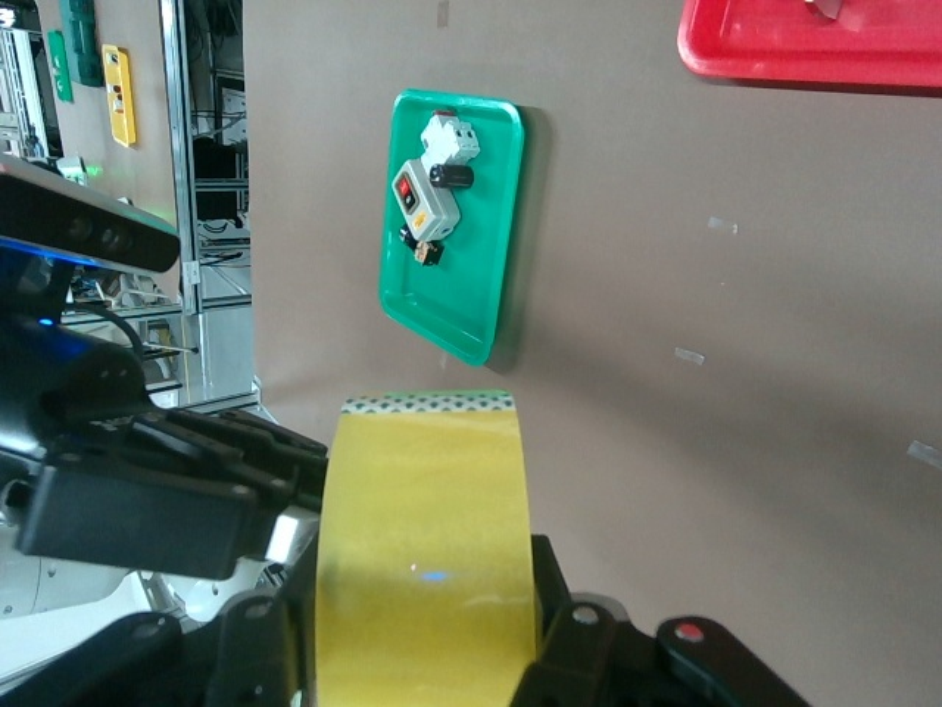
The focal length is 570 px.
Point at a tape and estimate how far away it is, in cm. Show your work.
Pixel: (427, 622)
Edge pixels: (320, 549), (529, 549)
Span in the image = 529 - 320 = 209 px
Real span ≈ 4.9 cm
Depth = focal length × real span / span in the image = 570 × 4.9 / 209 = 13.4 cm
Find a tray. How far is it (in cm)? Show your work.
Pixel: (446, 301)
Edge pixels: (434, 342), (461, 95)
Span in the image = √((461 - 434)² + (342 - 95)²) = 248 px
Real span ≈ 33.1 cm
Depth = focal length × real span / span in the image = 570 × 33.1 / 248 = 76.1 cm
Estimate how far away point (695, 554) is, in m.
0.593
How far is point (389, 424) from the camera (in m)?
0.157
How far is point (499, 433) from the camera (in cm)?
15.2
